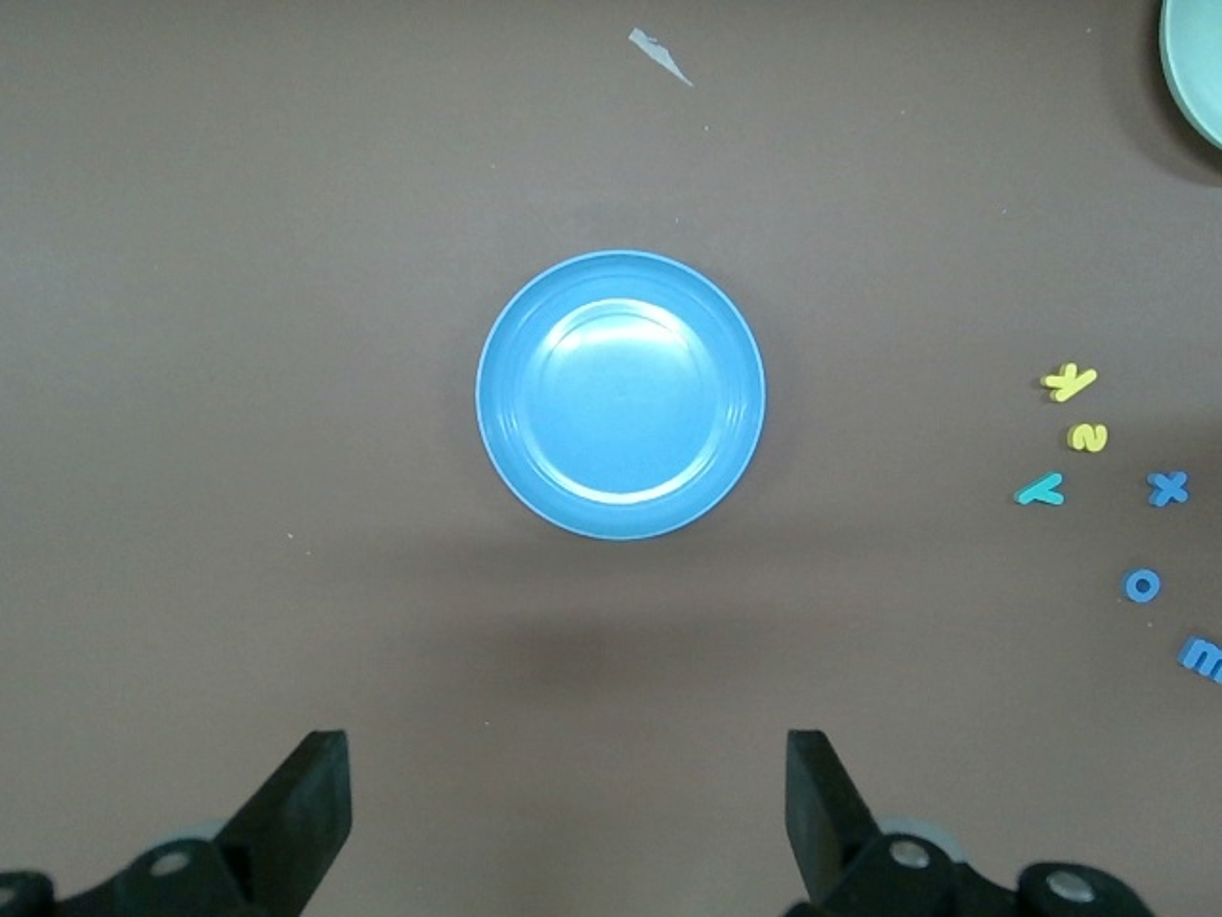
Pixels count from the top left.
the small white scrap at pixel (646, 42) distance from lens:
50.1 cm
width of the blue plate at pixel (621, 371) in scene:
19.8 cm
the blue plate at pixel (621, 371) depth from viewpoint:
52.0 cm
